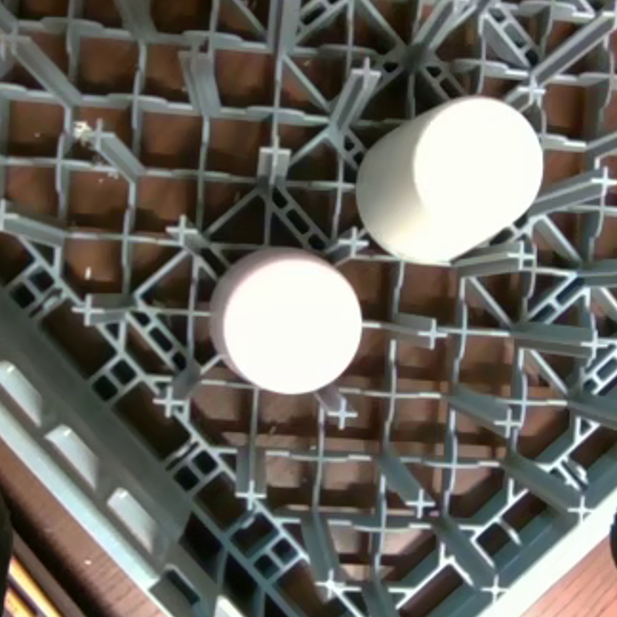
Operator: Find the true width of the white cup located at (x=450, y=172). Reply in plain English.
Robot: The estimated width of the white cup located at (x=450, y=172) is 5.9 centimetres.
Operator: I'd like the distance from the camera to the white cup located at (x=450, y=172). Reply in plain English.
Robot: The white cup located at (x=450, y=172) has a depth from the camera of 25.7 centimetres.
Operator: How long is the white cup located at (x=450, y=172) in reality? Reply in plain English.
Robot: Judging from the image, the white cup located at (x=450, y=172) is about 9.0 centimetres long.
